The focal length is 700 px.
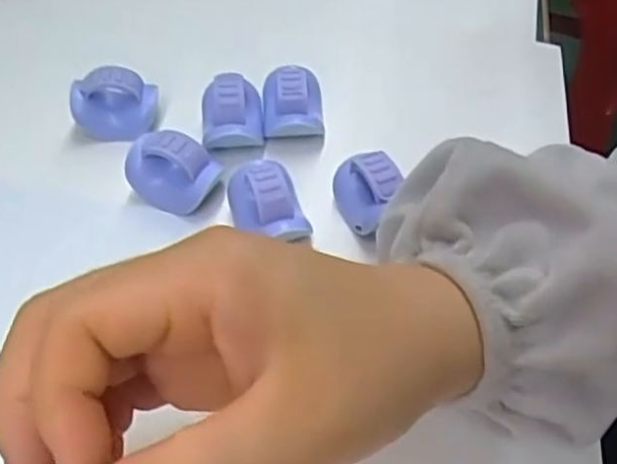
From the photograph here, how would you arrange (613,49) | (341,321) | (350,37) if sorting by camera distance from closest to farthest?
(341,321)
(613,49)
(350,37)

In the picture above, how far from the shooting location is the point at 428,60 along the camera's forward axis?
1.461m

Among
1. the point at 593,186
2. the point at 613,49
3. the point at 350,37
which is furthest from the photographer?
the point at 350,37

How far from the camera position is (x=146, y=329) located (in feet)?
0.559

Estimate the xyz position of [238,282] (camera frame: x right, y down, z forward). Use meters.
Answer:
(-0.017, 0.012, 0.173)

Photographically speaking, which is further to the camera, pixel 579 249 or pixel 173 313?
pixel 579 249

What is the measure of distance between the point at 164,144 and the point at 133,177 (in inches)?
1.01

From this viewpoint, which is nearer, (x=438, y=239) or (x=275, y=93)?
(x=438, y=239)

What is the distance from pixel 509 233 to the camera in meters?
0.211

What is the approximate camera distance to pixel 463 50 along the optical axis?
1.405m

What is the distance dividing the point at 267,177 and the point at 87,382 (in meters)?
0.146

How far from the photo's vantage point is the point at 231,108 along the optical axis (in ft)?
1.098

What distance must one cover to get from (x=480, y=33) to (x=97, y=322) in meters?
1.315

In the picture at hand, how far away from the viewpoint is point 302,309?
0.563ft

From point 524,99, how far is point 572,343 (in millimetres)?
1511

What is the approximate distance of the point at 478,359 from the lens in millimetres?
201

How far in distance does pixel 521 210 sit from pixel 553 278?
26mm

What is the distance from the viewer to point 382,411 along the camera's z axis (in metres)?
0.175

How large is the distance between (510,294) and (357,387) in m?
0.060

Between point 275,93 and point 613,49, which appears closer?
point 275,93

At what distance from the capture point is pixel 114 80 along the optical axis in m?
0.345

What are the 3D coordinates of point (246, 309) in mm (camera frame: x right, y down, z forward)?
(-15, 19, 172)

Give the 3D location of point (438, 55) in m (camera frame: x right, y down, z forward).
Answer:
(0.267, -0.362, 1.433)
